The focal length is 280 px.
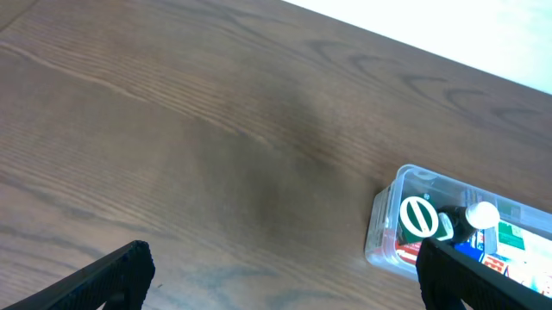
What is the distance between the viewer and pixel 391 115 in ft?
1.686

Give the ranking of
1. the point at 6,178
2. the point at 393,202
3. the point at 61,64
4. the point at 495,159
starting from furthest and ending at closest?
the point at 495,159, the point at 61,64, the point at 6,178, the point at 393,202

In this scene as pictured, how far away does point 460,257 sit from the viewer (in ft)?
0.249

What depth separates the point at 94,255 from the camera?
1.185 ft

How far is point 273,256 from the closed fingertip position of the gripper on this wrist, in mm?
314

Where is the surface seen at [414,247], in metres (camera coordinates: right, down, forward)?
(0.188, 0.126, 0.382)

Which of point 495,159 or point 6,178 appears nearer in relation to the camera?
point 6,178

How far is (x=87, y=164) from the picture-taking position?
408 mm

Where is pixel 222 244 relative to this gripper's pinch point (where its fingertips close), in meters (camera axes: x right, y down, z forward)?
(-0.075, 0.090, 0.292)

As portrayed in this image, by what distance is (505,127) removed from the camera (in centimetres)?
54.0

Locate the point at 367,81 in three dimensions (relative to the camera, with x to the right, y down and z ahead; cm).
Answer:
(17.5, -14.4, 54.1)

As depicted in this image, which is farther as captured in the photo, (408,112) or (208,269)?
(408,112)

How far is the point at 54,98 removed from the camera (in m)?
0.443

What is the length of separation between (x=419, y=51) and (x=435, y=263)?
62.5cm

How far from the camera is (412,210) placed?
0.380m

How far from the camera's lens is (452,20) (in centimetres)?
52.8

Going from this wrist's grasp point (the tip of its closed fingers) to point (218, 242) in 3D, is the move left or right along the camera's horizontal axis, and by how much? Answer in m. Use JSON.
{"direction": "left", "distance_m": 0.081}

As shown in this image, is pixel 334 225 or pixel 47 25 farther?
pixel 47 25

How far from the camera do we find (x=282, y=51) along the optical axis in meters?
0.543

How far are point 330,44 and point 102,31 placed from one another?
43.4cm

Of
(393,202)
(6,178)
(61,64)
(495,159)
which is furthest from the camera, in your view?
(495,159)

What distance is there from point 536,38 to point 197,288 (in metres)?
0.715

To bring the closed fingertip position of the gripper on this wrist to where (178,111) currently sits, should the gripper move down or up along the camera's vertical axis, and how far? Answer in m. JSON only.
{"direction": "up", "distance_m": 0.106}

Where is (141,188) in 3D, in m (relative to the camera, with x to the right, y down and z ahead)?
(-0.197, 0.047, 0.404)

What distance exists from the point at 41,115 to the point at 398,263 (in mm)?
548

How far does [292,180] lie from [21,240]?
1.215 feet

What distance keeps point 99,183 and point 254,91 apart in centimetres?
28.2
